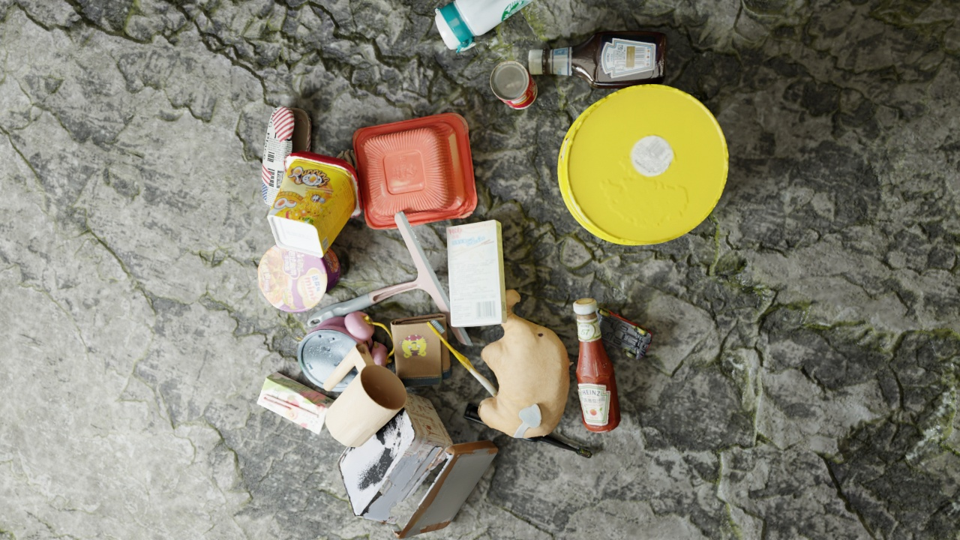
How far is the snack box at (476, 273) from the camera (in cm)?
105.2
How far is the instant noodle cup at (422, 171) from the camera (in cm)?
104.9
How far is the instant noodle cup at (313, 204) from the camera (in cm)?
101.9
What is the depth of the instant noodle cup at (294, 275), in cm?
109.0
